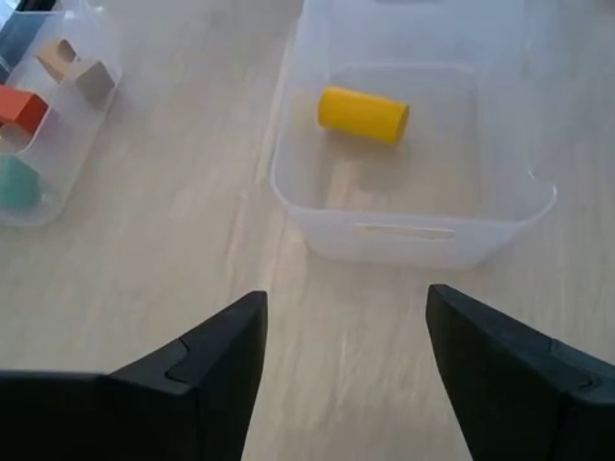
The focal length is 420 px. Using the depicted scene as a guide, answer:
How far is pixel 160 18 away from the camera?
41.1cm

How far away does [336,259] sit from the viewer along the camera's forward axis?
280 millimetres

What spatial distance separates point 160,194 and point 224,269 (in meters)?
0.09

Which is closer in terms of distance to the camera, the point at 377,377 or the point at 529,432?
the point at 529,432

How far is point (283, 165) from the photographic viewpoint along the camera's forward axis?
28.5 cm

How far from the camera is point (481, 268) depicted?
0.874ft

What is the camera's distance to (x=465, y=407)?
0.09 metres

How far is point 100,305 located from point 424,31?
31.7 centimetres

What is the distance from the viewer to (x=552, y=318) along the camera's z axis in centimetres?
24.8

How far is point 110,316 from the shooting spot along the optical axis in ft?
0.91

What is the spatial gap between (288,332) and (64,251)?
0.18 metres

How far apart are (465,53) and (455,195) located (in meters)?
0.14

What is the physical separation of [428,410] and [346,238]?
0.352 ft

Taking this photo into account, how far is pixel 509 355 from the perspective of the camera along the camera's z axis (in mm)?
70

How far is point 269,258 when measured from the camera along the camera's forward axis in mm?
285

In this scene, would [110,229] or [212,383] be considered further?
[110,229]

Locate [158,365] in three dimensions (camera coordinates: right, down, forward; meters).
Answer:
(-0.023, 0.021, 0.062)

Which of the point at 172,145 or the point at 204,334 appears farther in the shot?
the point at 172,145

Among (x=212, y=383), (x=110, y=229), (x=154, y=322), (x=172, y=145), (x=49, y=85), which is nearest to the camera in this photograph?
(x=212, y=383)

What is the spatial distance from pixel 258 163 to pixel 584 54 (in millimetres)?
270

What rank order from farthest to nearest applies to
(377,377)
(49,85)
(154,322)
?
(49,85)
(154,322)
(377,377)

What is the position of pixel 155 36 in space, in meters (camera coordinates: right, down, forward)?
(-0.148, -0.189, 0.400)

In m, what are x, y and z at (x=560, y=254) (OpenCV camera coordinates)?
(0.159, 0.015, 0.265)
